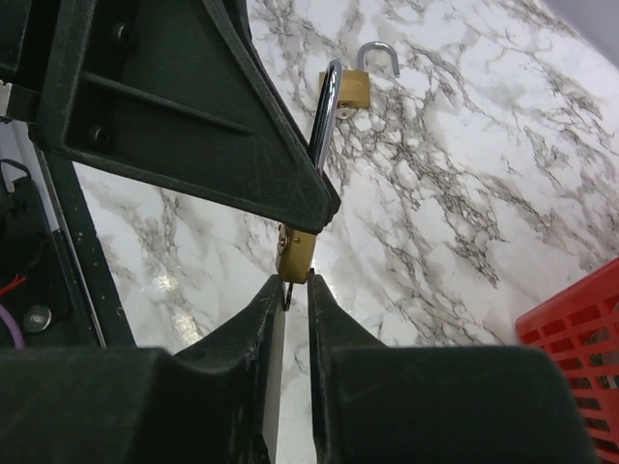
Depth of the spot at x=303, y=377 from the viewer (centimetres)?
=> The distance from the camera to the spot at x=303, y=377 is 39.1 centimetres.
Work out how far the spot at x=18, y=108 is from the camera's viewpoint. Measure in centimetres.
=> The spot at x=18, y=108 lies at roughly 10.1 centimetres from the camera.
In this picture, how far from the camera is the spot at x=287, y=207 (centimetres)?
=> Along the camera's viewing axis, the spot at x=287, y=207 is 11.8 centimetres out.
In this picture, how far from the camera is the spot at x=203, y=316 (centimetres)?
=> Relative to the camera, the spot at x=203, y=316 sits at a depth of 41.6 centimetres.
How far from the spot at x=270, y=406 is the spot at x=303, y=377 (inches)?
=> The distance from the spot at x=303, y=377 to the spot at x=270, y=406 is 12.2 inches.
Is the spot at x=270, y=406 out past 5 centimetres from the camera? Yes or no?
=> Yes
